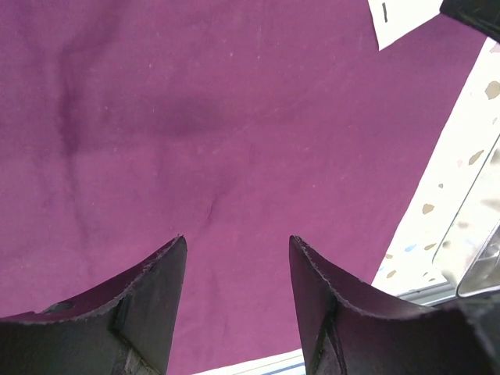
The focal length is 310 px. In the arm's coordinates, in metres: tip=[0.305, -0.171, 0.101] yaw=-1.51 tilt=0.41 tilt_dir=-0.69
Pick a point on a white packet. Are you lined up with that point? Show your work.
White packet: at (402, 17)
Where the gripper would land: (208, 166)
Gap right in the picture ≈ 0.139 m
Gap up in the picture ≈ 0.094 m
Picture right, in the arm's axes = (cos(yaw), sin(yaw)) = (cos(-1.51), sin(-1.51)) = (0.061, -0.998)
Picture up, in the arm's axes = (-sin(yaw), cos(yaw)) = (0.998, 0.061)
Move = gap right * picture right + gap up * picture up = 0.139 * (0.061, -0.998) + 0.094 * (0.998, 0.061) = (0.102, -0.133) m
Goal = tip + move = (0.305, -0.171) + (0.102, -0.133) = (0.407, -0.304) m
Distance to move = sqrt(0.102^2 + (-0.133)^2) = 0.168 m
Lined up (within 0.02 m)? 0.168 >= 0.02, so no
